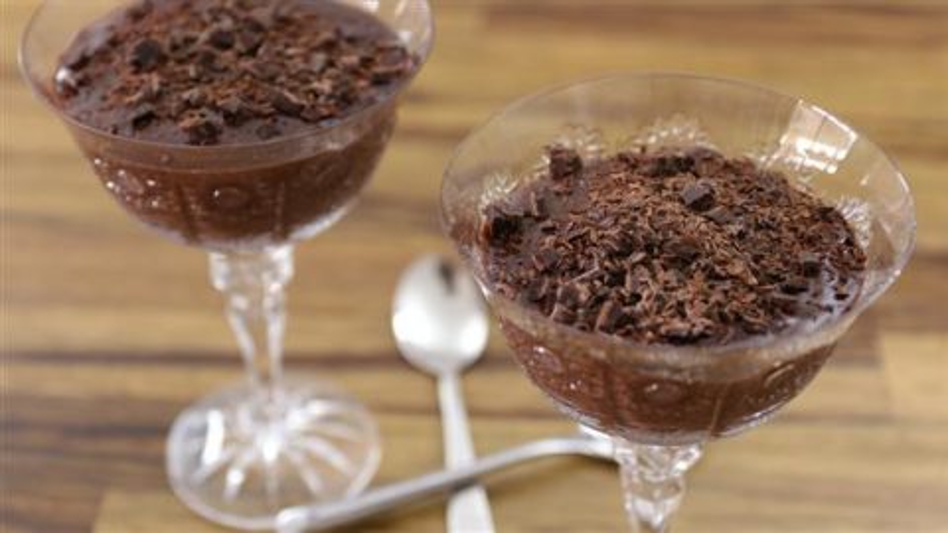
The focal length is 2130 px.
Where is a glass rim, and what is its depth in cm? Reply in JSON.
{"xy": [672, 348], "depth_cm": 41.2}
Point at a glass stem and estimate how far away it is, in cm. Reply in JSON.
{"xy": [257, 314], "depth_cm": 53.7}
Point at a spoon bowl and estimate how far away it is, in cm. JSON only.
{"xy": [439, 316], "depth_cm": 56.2}
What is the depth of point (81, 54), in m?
0.498
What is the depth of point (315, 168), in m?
0.479
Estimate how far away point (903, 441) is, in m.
0.531
